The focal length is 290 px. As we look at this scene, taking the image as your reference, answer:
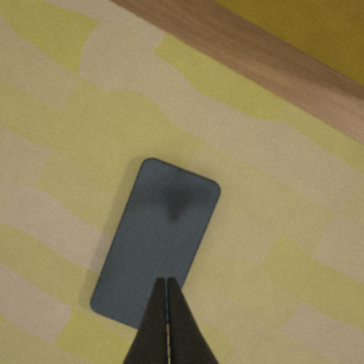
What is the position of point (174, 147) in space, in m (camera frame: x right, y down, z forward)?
(-0.008, -0.031, 0.266)

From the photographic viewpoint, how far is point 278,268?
0.28 m

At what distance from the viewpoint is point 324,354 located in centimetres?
28.7

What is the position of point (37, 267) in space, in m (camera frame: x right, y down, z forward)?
(-0.139, 0.083, 0.275)

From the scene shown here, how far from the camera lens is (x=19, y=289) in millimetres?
277

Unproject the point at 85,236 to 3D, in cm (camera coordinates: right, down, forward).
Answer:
(-9.1, 5.2, 27.3)

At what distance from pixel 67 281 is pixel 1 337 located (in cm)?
9.0

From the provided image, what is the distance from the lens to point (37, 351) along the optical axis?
0.929 feet

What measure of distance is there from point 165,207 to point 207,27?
2.457 feet

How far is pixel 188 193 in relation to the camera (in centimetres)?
26.2

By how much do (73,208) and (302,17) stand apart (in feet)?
2.37

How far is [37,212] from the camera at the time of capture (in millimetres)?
270

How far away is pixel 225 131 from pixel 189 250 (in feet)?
0.37

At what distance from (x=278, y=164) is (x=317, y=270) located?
0.343 feet

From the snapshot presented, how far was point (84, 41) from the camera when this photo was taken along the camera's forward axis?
0.840 feet

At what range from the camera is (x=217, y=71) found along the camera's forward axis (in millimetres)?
260

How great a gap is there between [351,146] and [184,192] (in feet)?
0.50

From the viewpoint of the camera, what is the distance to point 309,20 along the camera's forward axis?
2.343 ft
